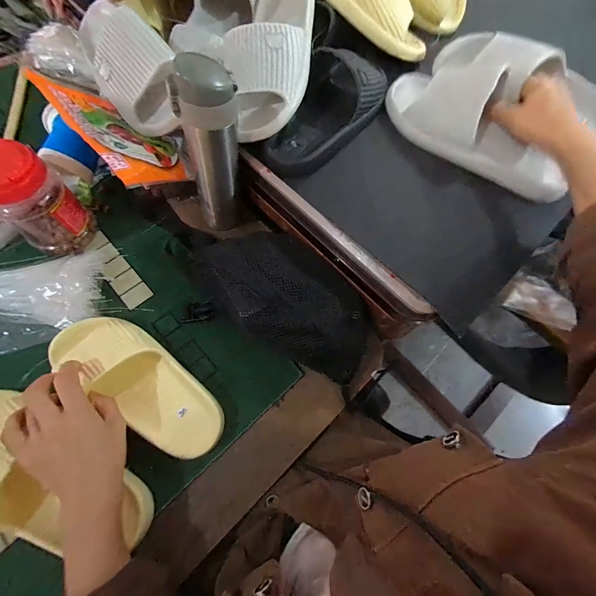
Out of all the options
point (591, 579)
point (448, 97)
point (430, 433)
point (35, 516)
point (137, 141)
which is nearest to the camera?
point (591, 579)

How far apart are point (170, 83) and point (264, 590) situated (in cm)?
47.8

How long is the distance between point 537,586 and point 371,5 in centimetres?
66.4

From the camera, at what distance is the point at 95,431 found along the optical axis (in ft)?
0.996

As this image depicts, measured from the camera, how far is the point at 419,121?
0.428 metres

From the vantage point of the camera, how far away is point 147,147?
0.373 m

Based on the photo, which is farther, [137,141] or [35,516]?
[137,141]

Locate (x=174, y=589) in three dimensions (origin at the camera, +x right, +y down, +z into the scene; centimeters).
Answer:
(-12.4, 29.3, 29.0)

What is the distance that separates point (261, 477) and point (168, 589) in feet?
0.424

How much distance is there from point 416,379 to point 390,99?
0.936m

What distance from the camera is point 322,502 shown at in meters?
0.319

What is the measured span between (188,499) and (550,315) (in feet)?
1.995

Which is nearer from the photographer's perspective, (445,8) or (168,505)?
(168,505)

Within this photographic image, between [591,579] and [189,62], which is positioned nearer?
[591,579]

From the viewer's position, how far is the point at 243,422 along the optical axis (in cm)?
37.6

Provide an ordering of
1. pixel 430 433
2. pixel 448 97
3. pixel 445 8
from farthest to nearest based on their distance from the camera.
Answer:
pixel 430 433
pixel 445 8
pixel 448 97

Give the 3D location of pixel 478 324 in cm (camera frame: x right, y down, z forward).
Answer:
(43.5, 6.3, 69.6)

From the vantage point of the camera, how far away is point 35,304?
389 mm

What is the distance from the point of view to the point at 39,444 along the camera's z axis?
268 mm

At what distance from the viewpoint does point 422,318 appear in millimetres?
349

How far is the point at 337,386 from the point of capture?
0.390m

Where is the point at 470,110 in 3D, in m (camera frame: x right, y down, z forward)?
(0.242, -0.265, 0.407)

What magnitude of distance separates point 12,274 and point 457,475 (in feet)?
1.930
